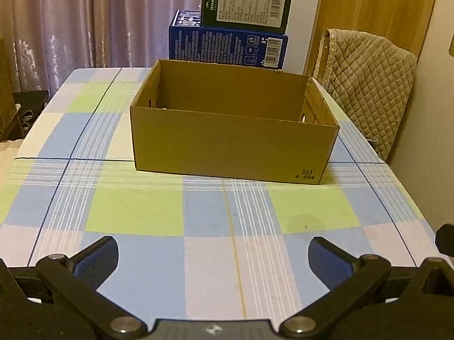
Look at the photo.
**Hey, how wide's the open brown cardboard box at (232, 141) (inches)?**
~13.1 in

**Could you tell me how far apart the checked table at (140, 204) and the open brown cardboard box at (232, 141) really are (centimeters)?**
~17.7 cm

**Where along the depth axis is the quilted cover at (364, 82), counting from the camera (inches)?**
~35.8 in

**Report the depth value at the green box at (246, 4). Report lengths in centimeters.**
~59.9 cm

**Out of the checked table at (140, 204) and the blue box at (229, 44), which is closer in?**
The checked table

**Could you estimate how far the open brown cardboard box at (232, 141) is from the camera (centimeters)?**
~47.2 cm

